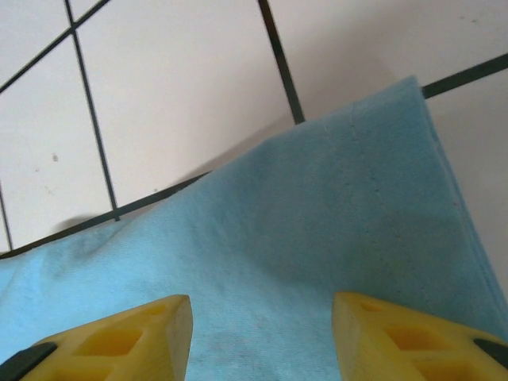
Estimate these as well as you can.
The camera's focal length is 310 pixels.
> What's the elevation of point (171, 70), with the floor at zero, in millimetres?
It's 0 mm up.
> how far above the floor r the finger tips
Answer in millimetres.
The drop is 23 mm.
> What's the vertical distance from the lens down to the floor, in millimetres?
It's 106 mm up.
